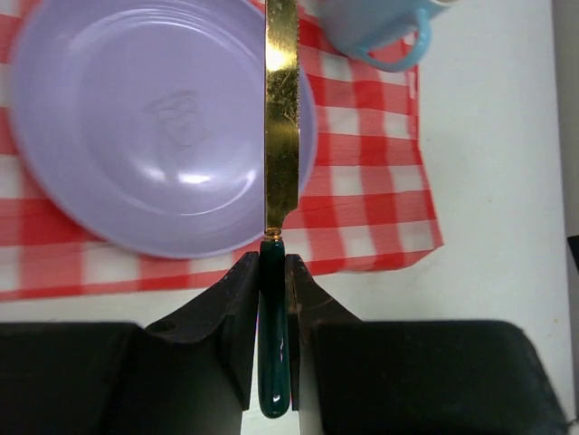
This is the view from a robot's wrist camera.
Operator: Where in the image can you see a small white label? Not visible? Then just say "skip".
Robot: skip
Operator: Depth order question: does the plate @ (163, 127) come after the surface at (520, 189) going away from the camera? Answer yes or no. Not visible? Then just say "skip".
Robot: no
